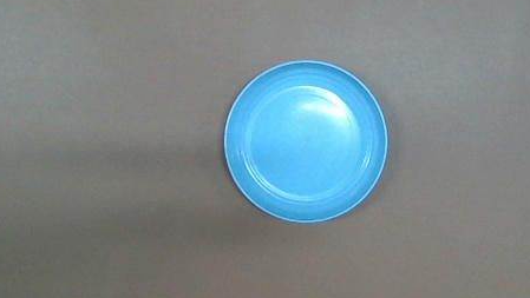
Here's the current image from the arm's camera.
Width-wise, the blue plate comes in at 19.8 centimeters.
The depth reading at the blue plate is 57.1 centimeters.
